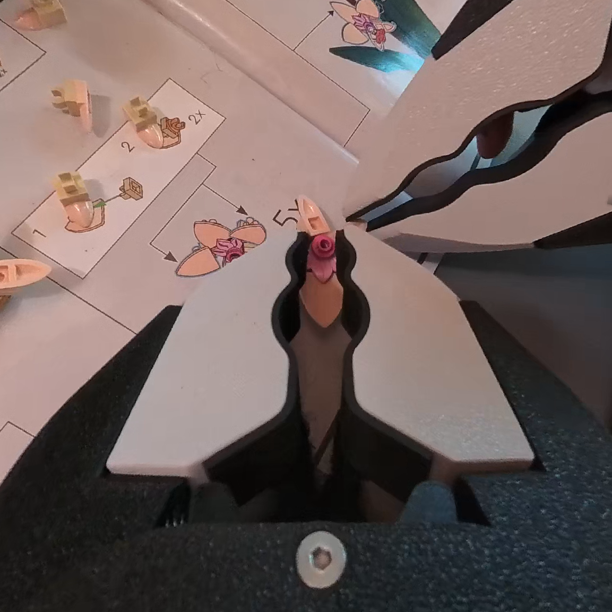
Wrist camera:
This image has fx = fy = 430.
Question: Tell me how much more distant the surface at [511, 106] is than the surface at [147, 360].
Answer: 22 mm.

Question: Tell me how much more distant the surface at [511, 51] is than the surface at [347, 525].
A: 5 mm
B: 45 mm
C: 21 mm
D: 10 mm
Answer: B: 45 mm

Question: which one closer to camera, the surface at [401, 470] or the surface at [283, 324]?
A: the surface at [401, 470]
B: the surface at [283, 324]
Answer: A: the surface at [401, 470]

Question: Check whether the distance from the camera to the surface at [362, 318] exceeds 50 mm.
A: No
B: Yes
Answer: B: Yes

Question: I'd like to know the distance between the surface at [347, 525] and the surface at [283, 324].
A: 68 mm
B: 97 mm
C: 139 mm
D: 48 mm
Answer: D: 48 mm

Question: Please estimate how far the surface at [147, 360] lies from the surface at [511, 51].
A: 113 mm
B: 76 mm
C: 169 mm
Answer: A: 113 mm

